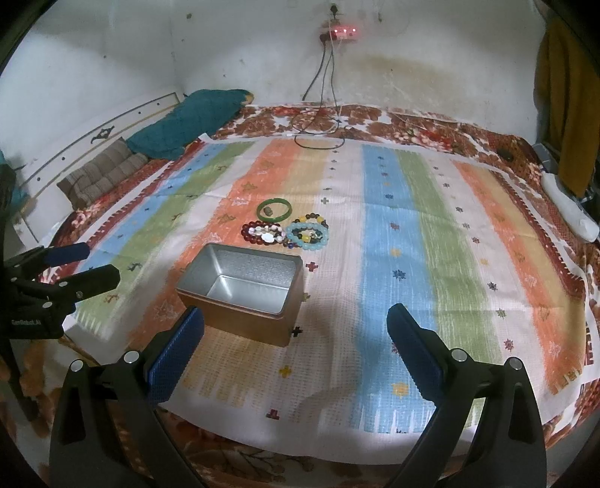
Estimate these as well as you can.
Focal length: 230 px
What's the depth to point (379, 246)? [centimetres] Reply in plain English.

Along the camera's viewing axis, point (379, 246) is 37.6 cm out.

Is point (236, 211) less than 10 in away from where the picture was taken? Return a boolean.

false

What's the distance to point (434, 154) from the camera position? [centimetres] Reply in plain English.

The depth of point (434, 154) is 68.6 cm.

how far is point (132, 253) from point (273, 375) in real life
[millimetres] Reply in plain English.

Point (273, 375) and point (132, 253) sit about 371 mm from each other.

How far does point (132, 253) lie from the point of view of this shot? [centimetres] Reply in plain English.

Measured from the camera, point (132, 253) is 38.3 cm away.

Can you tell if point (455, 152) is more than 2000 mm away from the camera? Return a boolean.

false

